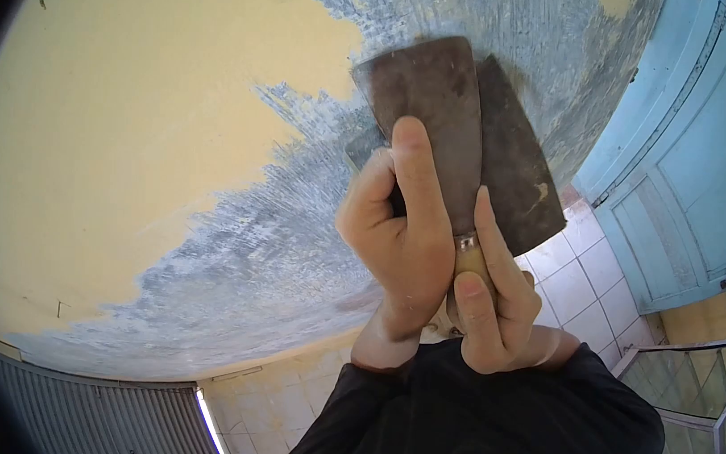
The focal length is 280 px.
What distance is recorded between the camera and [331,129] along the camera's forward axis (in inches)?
6.93

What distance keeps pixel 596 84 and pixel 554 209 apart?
21.6 centimetres

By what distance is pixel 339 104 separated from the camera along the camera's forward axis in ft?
0.526

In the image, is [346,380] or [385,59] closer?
[385,59]

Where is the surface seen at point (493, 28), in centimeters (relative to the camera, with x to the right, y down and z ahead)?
(8.4, -13.1, 13.1)

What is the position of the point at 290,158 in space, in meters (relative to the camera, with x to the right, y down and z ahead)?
(-0.052, -0.047, 0.185)

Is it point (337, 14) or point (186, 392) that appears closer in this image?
point (337, 14)

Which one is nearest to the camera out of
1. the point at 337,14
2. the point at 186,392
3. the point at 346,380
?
the point at 337,14

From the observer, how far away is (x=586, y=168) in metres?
1.343

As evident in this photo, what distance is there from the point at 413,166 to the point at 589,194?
1.901m

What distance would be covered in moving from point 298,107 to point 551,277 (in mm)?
1638

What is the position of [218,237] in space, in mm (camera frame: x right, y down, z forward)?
(-137, 11, 233)

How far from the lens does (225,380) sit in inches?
64.31

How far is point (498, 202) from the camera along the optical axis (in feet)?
0.550

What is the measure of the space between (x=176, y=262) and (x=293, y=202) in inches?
5.87

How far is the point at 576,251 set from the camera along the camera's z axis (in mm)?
1280

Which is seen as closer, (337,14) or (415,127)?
(337,14)

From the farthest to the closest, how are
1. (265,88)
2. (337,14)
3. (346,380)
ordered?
(346,380), (265,88), (337,14)

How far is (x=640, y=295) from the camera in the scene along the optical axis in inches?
39.04

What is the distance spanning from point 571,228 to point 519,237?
5.406 ft

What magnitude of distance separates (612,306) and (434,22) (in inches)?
73.28

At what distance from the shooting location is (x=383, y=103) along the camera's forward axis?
144 millimetres

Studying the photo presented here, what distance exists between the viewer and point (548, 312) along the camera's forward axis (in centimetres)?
123.7
